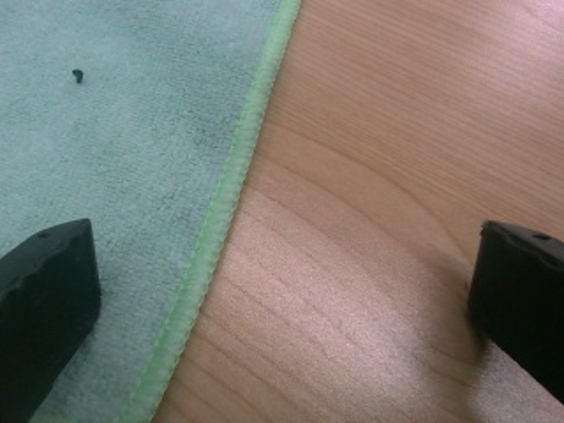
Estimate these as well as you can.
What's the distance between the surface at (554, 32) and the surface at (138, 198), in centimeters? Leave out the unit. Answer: 15.7
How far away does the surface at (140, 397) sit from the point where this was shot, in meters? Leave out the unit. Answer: 0.086
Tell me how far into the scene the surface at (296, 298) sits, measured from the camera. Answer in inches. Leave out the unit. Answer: 3.9
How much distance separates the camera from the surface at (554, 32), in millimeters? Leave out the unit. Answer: 147
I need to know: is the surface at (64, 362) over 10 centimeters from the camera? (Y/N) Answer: N
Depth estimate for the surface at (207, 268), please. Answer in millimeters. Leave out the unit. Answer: 100
